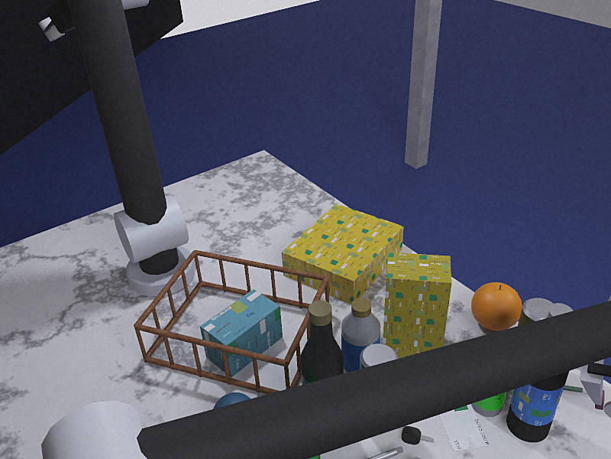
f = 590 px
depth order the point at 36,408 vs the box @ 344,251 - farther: box @ 344,251
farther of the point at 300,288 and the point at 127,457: point at 300,288
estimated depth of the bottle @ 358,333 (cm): 88.4
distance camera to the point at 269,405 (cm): 36.3
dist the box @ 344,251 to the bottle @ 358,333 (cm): 26.4
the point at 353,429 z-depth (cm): 37.5
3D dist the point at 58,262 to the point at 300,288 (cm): 53.8
